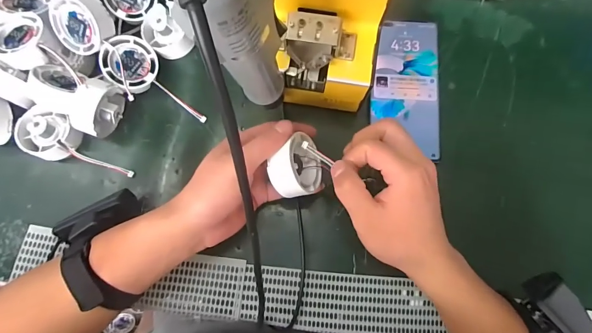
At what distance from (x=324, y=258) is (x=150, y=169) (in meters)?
0.205

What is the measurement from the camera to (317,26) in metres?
0.288

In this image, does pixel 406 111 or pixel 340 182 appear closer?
pixel 340 182

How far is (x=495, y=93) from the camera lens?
15.28 inches

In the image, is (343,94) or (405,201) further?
(343,94)

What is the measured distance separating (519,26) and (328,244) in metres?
0.329

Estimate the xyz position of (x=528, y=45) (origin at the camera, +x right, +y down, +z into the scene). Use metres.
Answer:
(0.263, -0.136, 0.399)

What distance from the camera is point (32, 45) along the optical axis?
34.1cm

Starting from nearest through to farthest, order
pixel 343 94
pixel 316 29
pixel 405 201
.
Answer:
pixel 405 201 < pixel 316 29 < pixel 343 94

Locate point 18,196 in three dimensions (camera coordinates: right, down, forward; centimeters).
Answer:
(-28.8, 3.2, 36.6)

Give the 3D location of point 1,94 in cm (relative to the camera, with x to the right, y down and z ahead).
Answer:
(-29.0, -7.1, 34.8)

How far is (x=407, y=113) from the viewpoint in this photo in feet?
1.226

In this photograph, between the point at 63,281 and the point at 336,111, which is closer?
the point at 63,281

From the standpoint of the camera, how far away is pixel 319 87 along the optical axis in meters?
0.326

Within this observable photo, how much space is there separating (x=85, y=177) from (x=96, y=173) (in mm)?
11

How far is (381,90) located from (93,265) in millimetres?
316

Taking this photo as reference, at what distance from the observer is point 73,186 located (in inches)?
14.45

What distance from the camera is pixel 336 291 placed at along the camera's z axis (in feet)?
1.169

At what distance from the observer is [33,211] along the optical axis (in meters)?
0.365

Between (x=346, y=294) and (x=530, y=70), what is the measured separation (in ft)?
1.050

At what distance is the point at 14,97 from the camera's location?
351mm

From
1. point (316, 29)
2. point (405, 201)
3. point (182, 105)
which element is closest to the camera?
point (405, 201)

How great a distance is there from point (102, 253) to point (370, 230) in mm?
214
